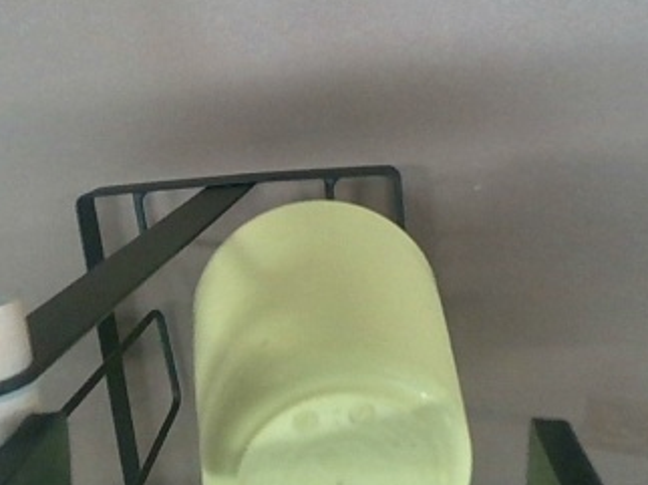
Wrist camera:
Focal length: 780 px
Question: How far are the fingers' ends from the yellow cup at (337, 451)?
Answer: 8 millimeters.

